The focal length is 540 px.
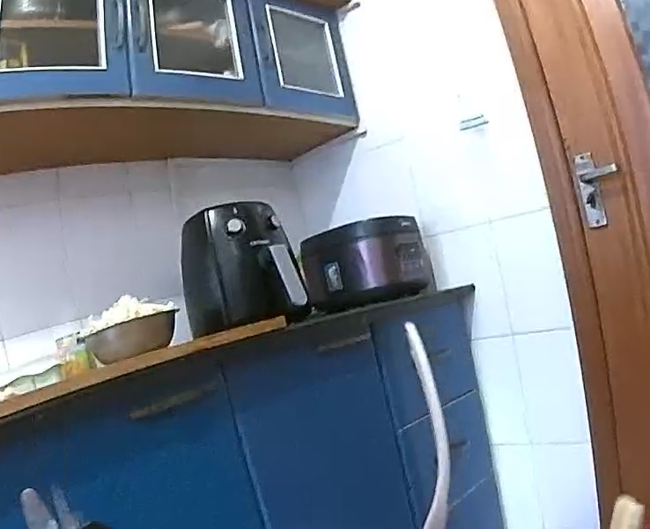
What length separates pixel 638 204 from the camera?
1.08 meters

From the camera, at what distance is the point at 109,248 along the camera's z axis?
4.158 feet

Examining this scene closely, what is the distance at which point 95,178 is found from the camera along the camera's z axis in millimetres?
1277

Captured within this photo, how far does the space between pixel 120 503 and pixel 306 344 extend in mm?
438

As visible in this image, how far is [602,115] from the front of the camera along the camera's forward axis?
3.692 feet

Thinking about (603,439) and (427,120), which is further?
(427,120)

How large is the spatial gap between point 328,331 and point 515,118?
2.403 feet

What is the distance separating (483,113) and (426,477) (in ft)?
3.02

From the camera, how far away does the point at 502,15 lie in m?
1.27

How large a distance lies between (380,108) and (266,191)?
0.42 meters

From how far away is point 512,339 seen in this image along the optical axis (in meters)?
1.32

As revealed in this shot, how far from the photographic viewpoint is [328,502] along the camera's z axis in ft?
2.98

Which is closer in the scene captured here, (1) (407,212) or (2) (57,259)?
(2) (57,259)

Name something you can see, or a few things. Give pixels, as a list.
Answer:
- white fork [435,510]

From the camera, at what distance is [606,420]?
1.15m

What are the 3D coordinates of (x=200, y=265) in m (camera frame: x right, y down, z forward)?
(-0.269, -0.007, 1.159)

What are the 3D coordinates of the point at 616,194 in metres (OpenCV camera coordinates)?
(0.648, -0.197, 1.115)

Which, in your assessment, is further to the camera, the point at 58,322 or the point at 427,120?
the point at 427,120
